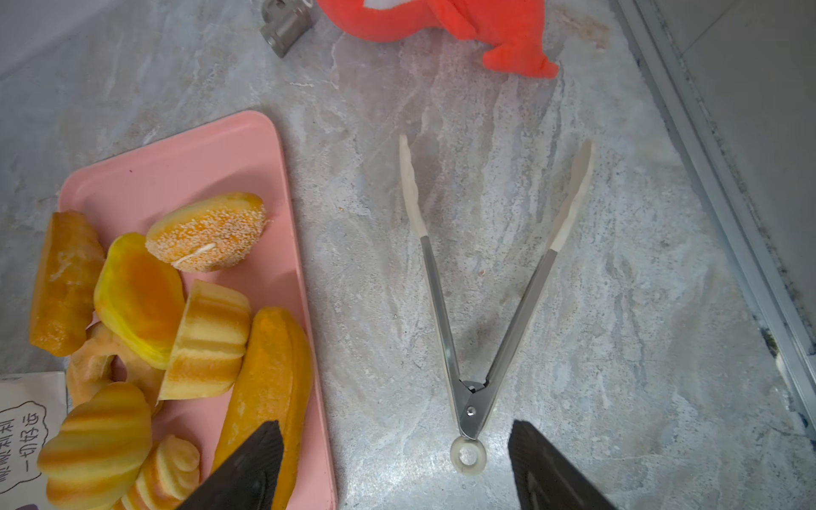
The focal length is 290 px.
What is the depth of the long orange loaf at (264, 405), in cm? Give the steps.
Real span ≈ 5.9 cm
Edges: (232, 396), (304, 417)
Span in pixels = √((304 − 232)² + (417 − 396)²) = 75 px
Depth = focal length × real span / span in pixels = 290 × 5.9 / 75 = 22.8 cm
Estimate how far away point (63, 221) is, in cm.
28.3
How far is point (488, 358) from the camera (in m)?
0.244
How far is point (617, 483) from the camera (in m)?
0.221
